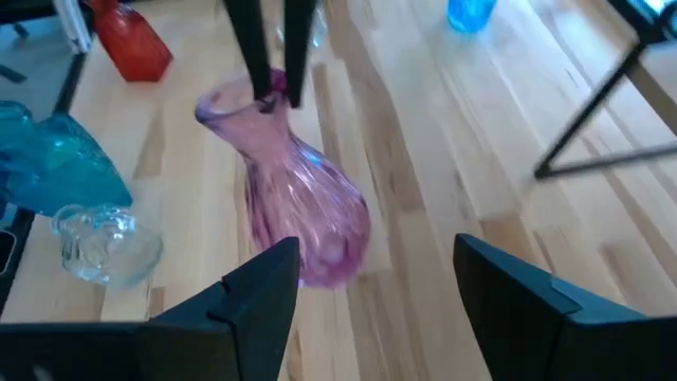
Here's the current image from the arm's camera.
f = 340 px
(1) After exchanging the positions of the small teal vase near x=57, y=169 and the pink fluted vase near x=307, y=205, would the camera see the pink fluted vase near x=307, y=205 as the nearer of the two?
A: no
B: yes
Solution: A
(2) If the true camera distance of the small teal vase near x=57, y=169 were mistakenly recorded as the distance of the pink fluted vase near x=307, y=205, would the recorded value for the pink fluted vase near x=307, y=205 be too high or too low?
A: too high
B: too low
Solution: A
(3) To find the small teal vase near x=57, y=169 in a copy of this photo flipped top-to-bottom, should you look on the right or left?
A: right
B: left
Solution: B
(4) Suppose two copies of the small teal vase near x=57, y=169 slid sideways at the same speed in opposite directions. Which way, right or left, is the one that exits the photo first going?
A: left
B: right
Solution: A
